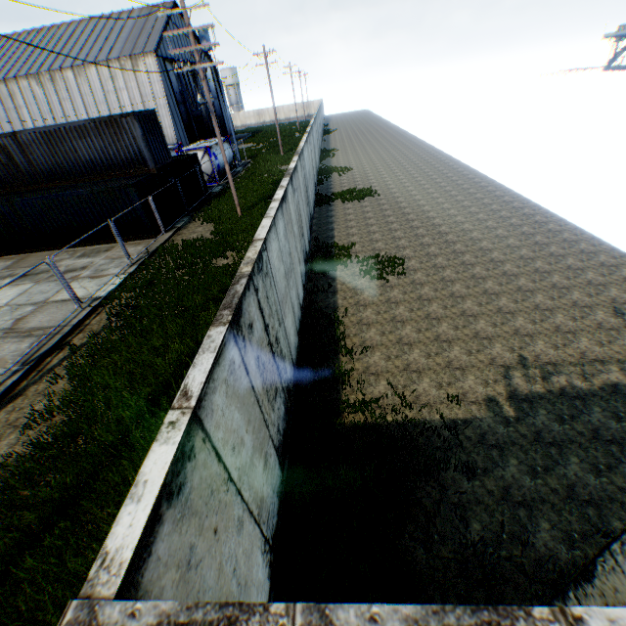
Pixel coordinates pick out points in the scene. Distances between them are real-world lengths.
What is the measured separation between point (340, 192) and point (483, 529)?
62.6 ft

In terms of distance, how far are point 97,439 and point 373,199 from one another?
17.7 metres

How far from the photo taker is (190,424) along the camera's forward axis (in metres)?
2.60

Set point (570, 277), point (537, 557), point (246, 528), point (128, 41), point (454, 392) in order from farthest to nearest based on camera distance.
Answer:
point (128, 41), point (570, 277), point (454, 392), point (537, 557), point (246, 528)

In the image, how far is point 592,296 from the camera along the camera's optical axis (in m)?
8.99

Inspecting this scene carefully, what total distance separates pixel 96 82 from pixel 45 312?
3872 centimetres

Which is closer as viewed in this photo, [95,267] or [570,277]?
[570,277]

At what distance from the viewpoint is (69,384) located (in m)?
8.91

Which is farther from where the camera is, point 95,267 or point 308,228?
point 95,267

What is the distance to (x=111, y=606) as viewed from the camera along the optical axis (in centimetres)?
165

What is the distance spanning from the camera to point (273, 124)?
250 feet

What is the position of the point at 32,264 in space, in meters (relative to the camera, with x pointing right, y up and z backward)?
(-15.29, 2.64, -17.08)

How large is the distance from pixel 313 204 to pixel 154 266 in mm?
9034

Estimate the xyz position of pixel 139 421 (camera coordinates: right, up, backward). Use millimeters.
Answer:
(-4164, -2593, -7508)

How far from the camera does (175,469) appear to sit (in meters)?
2.34

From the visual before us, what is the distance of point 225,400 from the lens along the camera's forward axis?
335 centimetres

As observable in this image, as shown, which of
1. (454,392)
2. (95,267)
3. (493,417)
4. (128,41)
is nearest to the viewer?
(493,417)

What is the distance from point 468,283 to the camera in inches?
409

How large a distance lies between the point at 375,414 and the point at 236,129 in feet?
290

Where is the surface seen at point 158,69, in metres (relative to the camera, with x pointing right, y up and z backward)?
(-17.38, 27.42, -35.31)

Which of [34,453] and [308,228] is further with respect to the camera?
[308,228]

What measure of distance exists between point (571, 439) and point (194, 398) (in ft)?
22.2

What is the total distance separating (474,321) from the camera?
880cm
